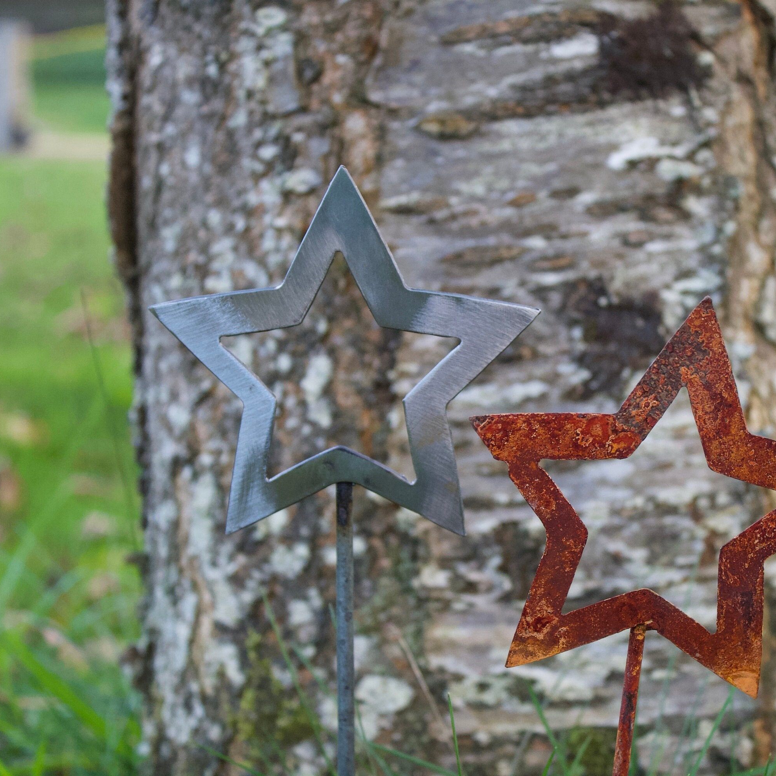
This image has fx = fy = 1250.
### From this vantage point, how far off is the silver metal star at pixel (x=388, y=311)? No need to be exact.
about 353 mm

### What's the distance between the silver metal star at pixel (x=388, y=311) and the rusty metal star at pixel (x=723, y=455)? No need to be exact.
about 103 mm

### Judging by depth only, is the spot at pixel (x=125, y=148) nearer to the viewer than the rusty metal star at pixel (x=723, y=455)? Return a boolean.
false

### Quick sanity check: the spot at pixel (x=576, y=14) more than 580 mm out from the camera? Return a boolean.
false

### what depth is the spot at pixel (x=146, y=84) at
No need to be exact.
about 482 mm

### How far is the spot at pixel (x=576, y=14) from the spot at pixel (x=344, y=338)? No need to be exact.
about 140 mm

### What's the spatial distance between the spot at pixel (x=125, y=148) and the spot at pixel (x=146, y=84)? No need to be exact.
about 31 mm

